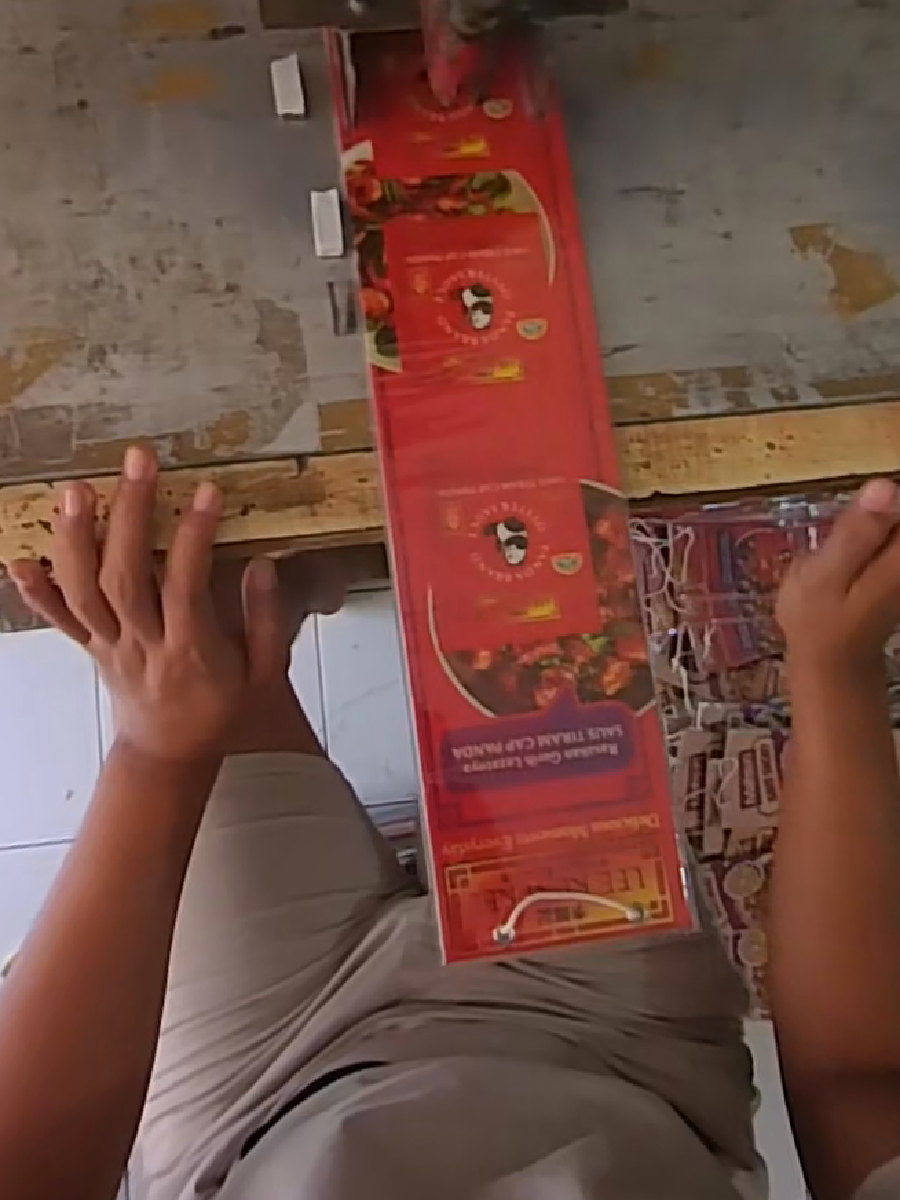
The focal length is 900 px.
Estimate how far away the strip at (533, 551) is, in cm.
39.3
